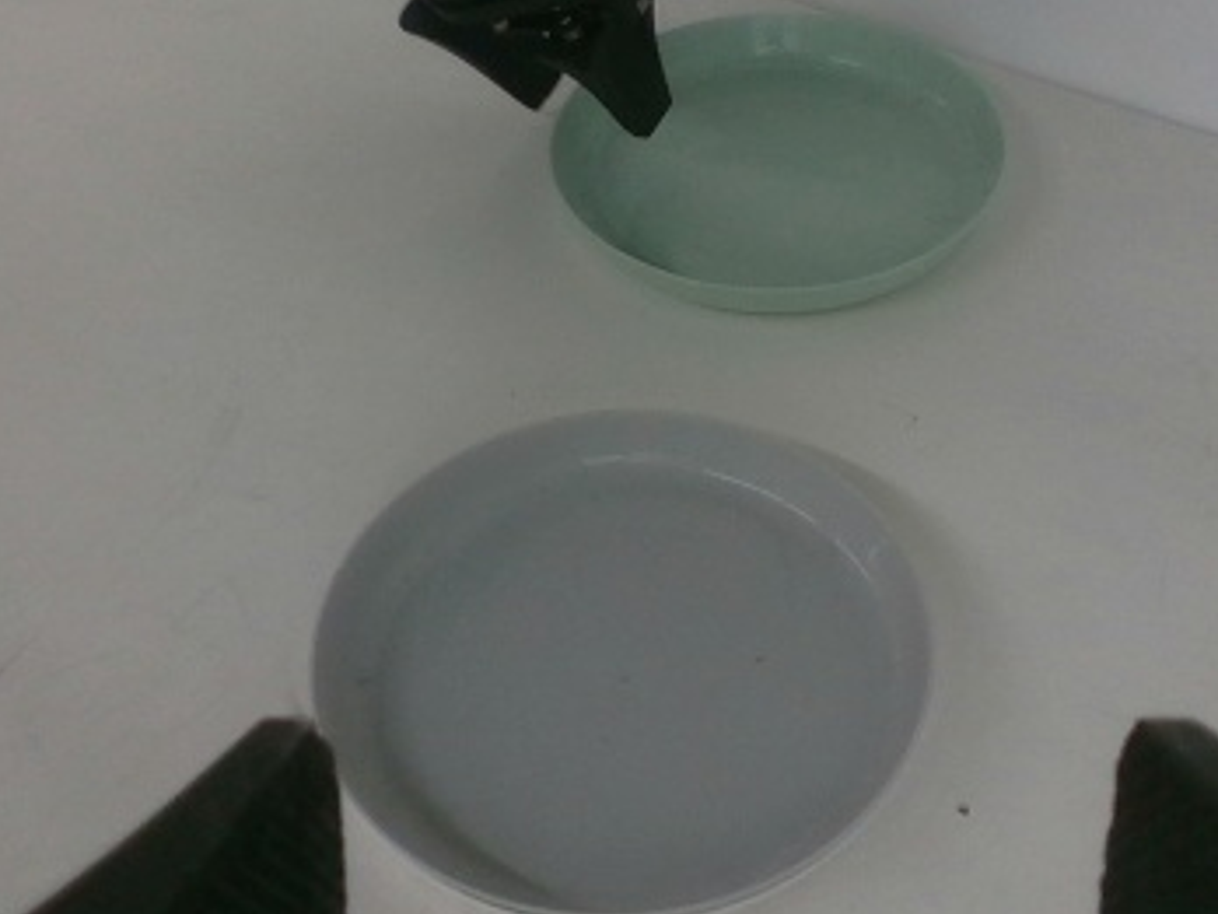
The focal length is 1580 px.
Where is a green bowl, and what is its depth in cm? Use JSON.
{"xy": [803, 162], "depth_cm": 64.1}
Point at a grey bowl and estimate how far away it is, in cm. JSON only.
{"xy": [628, 663], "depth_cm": 48.8}
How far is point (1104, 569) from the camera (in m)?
0.517
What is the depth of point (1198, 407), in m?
0.561
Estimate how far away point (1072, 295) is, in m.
0.600
